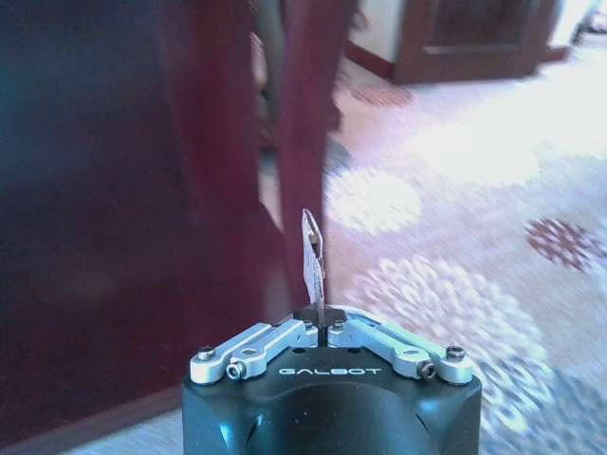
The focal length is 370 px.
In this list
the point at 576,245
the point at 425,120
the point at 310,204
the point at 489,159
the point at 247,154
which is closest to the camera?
the point at 310,204

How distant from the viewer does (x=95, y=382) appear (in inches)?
24.55

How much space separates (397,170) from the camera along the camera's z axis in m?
1.28

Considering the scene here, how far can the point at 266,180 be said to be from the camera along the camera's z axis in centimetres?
118.6

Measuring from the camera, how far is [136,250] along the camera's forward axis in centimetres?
78.0

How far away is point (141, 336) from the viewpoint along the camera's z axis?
2.258ft

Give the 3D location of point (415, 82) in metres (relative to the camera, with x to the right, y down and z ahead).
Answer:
(0.598, -0.757, 1.915)

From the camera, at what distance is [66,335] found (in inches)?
26.16

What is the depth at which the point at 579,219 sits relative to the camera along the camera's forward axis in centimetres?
109.5

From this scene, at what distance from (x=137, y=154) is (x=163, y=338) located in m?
0.35

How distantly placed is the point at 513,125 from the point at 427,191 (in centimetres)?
71.8

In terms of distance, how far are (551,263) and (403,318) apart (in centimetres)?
45.7

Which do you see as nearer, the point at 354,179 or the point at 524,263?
the point at 524,263

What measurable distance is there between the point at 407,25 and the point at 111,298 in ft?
5.68

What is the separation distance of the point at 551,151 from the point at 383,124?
2.117 ft

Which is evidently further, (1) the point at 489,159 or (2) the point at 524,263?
(1) the point at 489,159

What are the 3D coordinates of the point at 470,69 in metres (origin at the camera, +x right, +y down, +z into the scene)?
(0.889, -0.832, 1.924)

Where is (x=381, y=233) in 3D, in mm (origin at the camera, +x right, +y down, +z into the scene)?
(224, 13, 1023)

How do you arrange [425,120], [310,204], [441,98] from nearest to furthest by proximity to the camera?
[310,204] < [425,120] < [441,98]

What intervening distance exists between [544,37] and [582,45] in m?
1.02

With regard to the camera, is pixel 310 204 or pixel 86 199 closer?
pixel 310 204

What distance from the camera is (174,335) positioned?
0.69 m

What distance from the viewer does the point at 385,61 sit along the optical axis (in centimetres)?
193.3
